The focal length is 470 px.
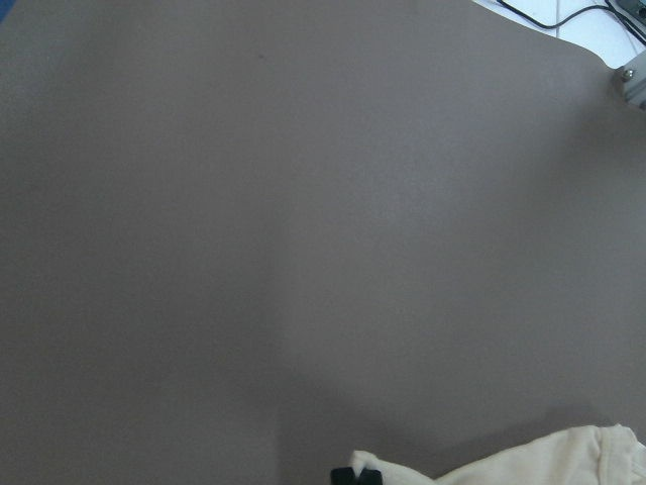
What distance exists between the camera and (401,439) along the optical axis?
21.0cm

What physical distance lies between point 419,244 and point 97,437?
16.9cm

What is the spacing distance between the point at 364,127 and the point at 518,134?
4.22 inches

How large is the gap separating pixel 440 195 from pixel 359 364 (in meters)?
0.107

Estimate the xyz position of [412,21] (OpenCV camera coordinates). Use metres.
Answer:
(0.057, -0.143, 0.301)

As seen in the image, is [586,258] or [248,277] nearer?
[248,277]

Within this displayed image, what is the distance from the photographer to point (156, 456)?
7.02 inches

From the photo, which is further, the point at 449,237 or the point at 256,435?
the point at 449,237

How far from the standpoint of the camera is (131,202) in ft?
0.678

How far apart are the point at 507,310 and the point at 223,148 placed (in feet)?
0.558

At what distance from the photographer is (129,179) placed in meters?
0.210

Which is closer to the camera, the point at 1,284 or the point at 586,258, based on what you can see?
the point at 1,284

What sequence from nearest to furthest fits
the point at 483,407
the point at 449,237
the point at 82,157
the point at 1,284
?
the point at 1,284, the point at 82,157, the point at 483,407, the point at 449,237

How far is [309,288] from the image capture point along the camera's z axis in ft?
0.722

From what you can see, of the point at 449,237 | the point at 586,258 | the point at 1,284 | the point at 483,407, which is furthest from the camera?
the point at 586,258

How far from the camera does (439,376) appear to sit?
22.6 centimetres

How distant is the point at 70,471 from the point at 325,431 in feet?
0.320

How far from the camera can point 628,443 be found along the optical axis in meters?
0.238

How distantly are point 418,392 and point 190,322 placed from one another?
4.29 inches

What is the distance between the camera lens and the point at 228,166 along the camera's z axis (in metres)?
0.227

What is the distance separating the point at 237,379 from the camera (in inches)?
7.75

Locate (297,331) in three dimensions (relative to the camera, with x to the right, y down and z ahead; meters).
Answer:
(-0.012, 0.039, 0.212)

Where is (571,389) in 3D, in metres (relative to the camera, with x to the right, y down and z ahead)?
(0.131, 0.076, 0.247)
